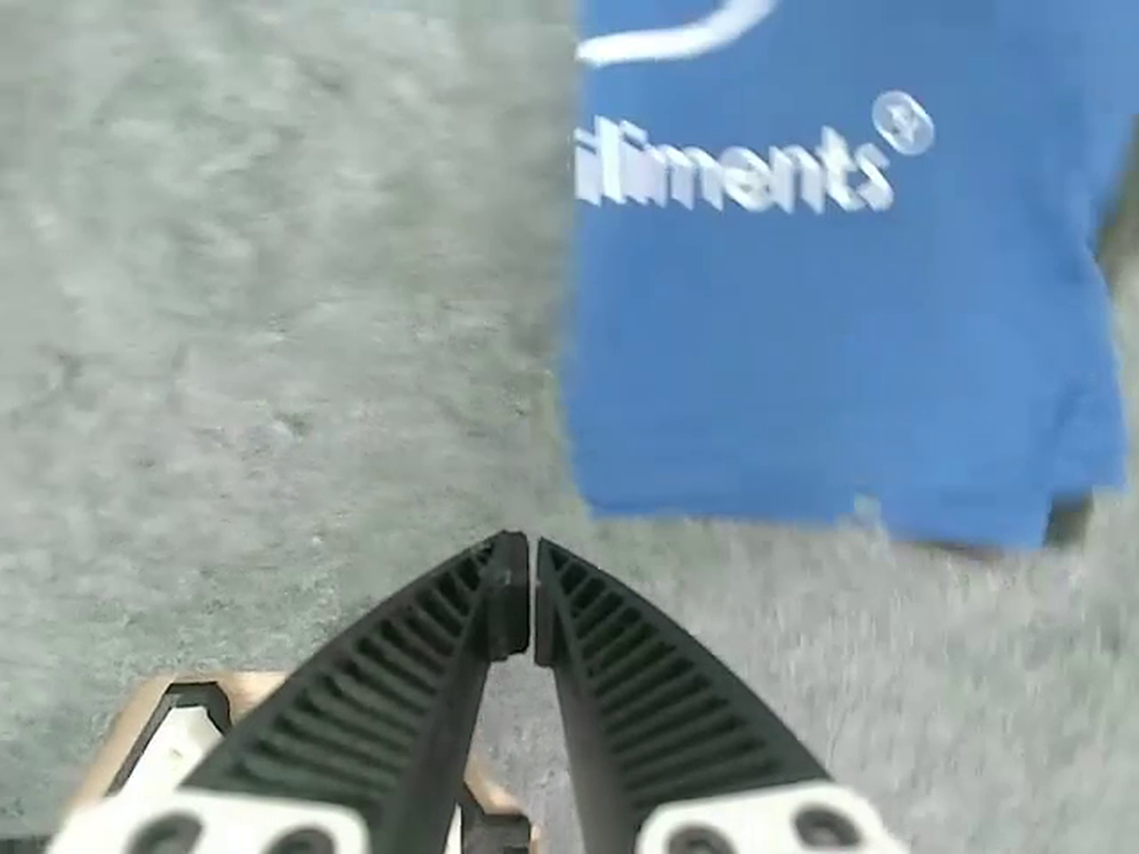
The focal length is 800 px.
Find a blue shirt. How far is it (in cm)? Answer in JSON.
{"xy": [840, 306], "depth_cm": 21.3}
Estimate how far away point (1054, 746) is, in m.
0.299
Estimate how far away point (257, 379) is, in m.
0.232
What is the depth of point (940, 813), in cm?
29.8
